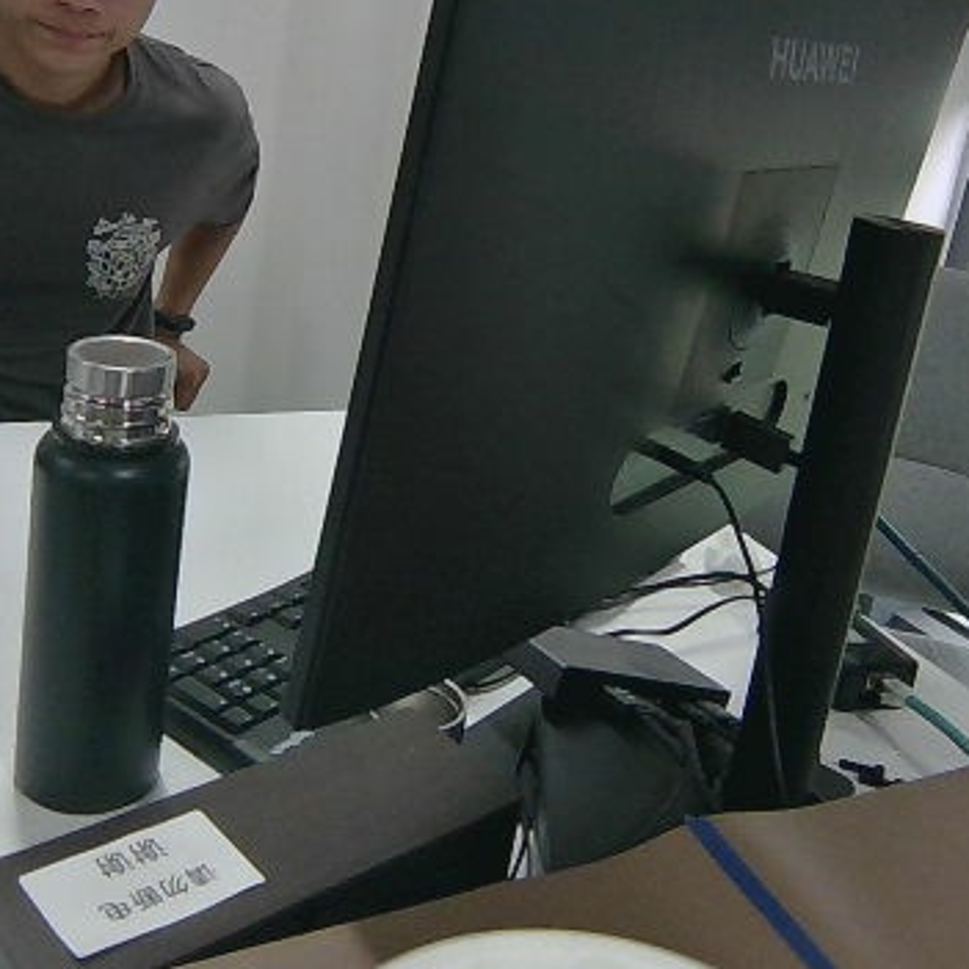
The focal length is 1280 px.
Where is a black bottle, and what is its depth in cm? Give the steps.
Location: (114, 462)
Edges: (29, 569), (175, 579)
Size in pixels = √((175 - 29)² + (579 - 569)²) = 146 px
Real size ≈ 6.5 cm
Distance = focal length · real size / size in pixels = 1280 · 6.5 / 146 = 57.0 cm
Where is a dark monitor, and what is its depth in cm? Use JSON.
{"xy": [666, 100], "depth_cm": 49.6}
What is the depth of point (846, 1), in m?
0.610
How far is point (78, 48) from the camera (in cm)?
103.2
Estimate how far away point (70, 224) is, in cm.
117.8
